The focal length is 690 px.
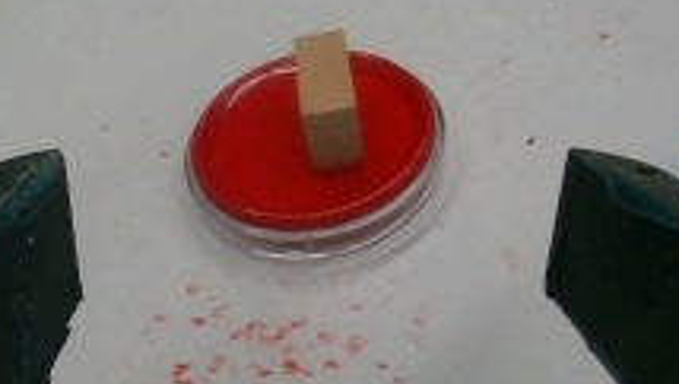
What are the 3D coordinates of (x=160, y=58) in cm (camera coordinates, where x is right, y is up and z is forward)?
(-7.3, 5.4, 27.8)

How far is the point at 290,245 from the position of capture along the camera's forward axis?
0.195 meters

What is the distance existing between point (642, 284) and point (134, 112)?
8.11 inches

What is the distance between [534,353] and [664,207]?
8.8 cm

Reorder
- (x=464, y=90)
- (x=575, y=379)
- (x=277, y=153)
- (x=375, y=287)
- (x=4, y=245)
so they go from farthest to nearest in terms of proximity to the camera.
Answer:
(x=464, y=90), (x=277, y=153), (x=375, y=287), (x=575, y=379), (x=4, y=245)

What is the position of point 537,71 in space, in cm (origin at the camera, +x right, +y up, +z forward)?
(6.5, 4.0, 23.9)

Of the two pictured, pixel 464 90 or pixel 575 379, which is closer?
pixel 575 379

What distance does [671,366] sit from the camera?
0.089 m

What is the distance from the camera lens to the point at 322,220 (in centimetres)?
19.0

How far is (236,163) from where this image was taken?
0.210 metres

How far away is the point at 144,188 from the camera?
0.228m

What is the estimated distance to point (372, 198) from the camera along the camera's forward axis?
0.191 meters

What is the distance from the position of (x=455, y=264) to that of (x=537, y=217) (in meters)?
0.028

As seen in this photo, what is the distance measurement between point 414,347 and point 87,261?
105 millimetres

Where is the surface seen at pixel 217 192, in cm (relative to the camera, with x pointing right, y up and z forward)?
(-3.6, 0.0, 20.1)

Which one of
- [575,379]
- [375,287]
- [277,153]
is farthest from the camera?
[277,153]

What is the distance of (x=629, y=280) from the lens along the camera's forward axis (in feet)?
0.315

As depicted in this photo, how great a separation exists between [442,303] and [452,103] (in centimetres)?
7.9

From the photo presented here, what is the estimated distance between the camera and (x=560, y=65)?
240 mm

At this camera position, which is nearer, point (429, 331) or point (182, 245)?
point (429, 331)

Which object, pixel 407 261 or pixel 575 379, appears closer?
pixel 575 379

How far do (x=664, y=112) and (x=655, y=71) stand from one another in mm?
19

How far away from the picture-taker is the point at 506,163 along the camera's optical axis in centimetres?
21.4
